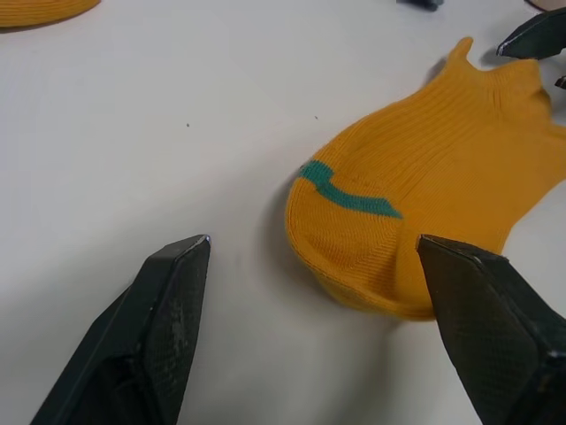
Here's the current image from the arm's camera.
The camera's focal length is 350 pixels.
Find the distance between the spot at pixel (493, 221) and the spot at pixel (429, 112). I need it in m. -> 0.055
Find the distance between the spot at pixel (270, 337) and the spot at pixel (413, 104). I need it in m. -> 0.118
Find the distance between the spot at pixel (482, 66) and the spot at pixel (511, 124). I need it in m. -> 0.076
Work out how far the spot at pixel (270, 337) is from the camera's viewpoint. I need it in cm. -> 9.5
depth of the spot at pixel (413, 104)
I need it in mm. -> 154
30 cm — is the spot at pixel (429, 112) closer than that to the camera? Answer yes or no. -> Yes.
